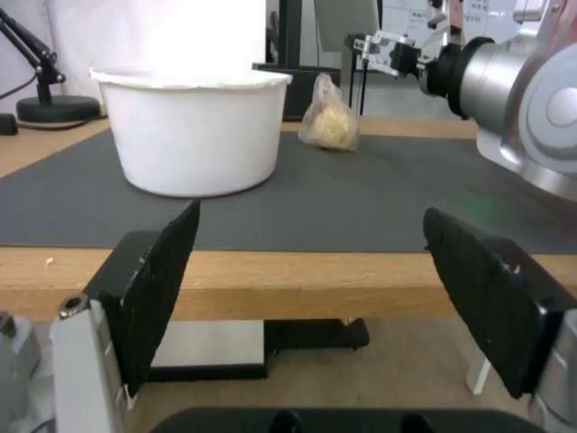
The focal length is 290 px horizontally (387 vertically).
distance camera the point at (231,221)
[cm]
Close to 29.2cm.
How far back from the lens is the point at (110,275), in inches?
I'd say 3.3in.
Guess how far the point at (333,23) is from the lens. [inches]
74.1in, roughly.
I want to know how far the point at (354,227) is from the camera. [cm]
It's about 29.2cm away.
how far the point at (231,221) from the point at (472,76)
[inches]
That's roughly 11.7in.
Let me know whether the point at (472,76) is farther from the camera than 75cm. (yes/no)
no
